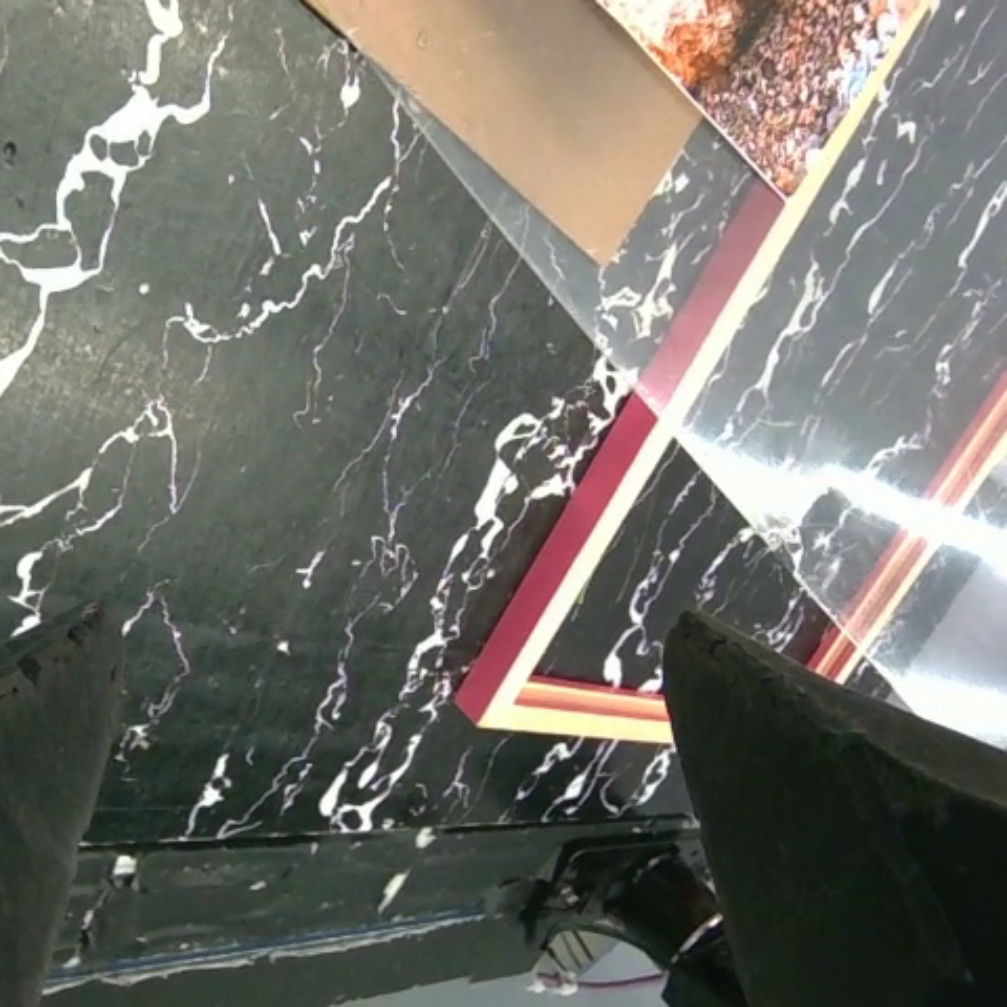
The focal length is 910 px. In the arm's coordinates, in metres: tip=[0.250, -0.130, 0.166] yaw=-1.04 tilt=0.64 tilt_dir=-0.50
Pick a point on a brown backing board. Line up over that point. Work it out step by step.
Brown backing board: pixel (536, 78)
Spot straight below the gripper: (108, 332)
Error right in the picture ≈ 0.144 m
Error up in the picture ≈ 0.058 m
Picture right, in the arm's axes = (cos(yaw), sin(yaw)) = (cos(-1.04), sin(-1.04)) = (0.506, -0.862)
Picture up, in the arm's axes = (-sin(yaw), cos(yaw)) = (0.862, 0.506)
Move = error right × picture right + error up × picture up = 0.144 × (0.506, -0.862) + 0.058 × (0.862, 0.506) = (0.123, -0.095) m
Target = tip + move = (0.250, -0.130) + (0.123, -0.095) = (0.373, -0.225) m
Distance to move = √(0.123² + (-0.095)²) = 0.155 m
Already lined up (within 0.02 m)? 0.155 ≥ 0.02, so no
